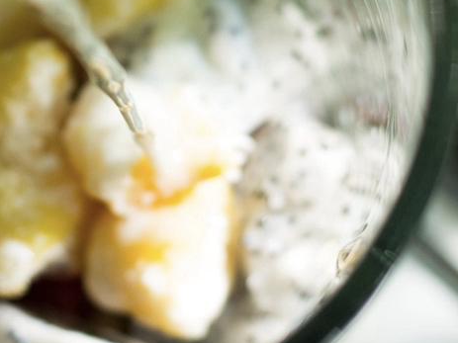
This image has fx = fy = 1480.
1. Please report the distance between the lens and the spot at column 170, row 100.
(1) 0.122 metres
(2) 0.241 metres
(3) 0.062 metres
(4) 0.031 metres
(2)
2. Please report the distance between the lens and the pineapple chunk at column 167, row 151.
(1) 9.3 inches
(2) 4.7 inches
(1)
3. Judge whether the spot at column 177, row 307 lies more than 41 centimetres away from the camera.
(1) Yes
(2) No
(2)
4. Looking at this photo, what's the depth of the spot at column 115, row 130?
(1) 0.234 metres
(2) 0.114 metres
(1)
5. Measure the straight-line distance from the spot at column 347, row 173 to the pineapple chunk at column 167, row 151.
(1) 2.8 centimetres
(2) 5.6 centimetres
(1)
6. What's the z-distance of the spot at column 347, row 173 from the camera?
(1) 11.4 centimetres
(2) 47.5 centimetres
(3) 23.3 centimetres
(3)
